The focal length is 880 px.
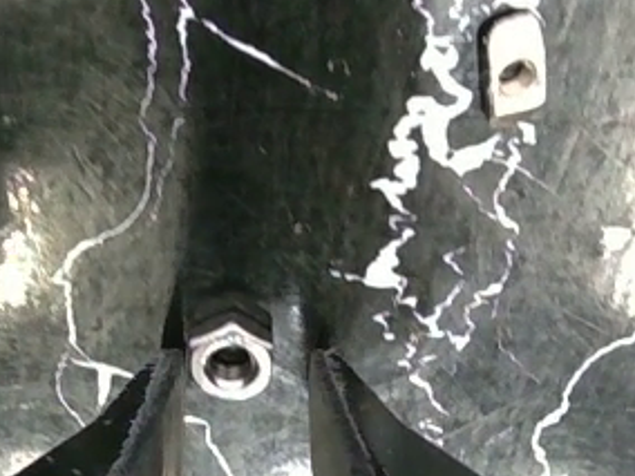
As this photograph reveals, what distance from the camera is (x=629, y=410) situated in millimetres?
159

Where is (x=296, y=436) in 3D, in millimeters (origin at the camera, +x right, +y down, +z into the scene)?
(-4, 36, 158)

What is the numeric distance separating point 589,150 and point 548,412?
0.050 m

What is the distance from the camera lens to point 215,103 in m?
0.128

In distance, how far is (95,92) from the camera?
0.415ft

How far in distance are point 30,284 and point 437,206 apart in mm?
67

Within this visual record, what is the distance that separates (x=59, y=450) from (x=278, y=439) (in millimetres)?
64

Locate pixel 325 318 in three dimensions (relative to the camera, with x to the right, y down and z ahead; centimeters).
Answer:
(0.1, 1.3, 14.7)

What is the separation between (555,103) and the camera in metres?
0.132

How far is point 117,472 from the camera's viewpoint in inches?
3.61

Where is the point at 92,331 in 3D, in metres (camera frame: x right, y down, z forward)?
(-0.038, 0.016, 0.145)

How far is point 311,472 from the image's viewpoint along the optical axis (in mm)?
162

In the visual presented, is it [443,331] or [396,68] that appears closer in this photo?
[396,68]

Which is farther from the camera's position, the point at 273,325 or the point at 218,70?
the point at 273,325

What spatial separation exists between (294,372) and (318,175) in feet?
0.121

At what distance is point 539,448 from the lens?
16.2 centimetres

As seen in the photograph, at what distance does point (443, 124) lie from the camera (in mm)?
132

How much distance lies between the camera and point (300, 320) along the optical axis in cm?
14.7

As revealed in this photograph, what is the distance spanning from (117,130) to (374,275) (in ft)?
0.154

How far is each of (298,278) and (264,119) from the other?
0.091 feet
